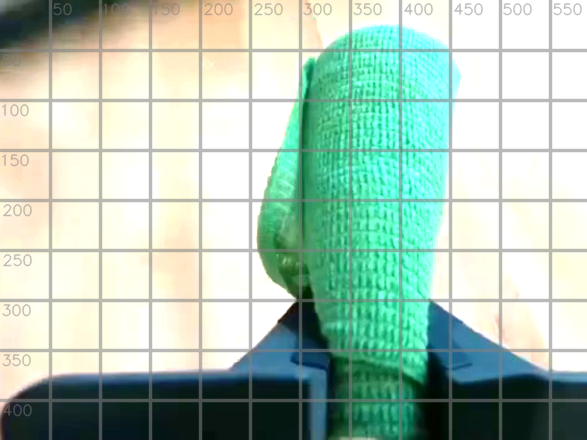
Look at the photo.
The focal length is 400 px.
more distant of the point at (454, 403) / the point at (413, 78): The point at (413, 78)
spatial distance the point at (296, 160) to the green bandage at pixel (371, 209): 2.5 centimeters
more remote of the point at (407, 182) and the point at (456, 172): The point at (456, 172)
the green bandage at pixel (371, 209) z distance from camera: 7.5 centimeters
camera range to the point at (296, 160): 9.2 centimeters
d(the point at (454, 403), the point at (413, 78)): 6.5 centimeters
